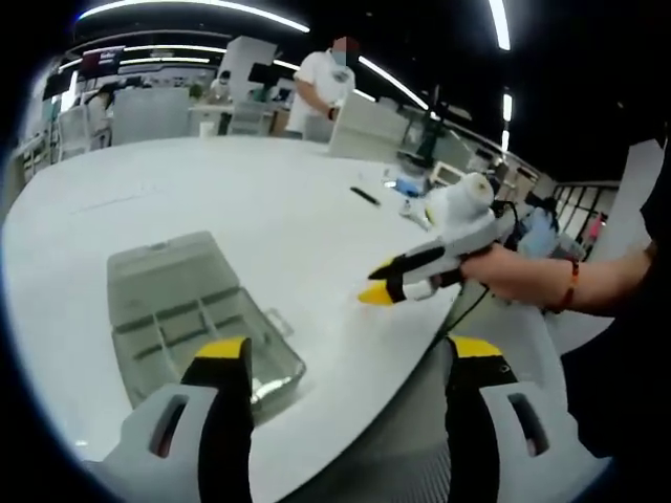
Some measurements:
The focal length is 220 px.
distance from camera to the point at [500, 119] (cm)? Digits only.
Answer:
346.8
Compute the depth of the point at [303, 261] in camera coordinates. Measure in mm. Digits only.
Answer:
357
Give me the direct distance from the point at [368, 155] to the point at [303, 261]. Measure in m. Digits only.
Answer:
1.097
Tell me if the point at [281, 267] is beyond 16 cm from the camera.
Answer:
yes
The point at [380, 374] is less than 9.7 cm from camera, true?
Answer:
no
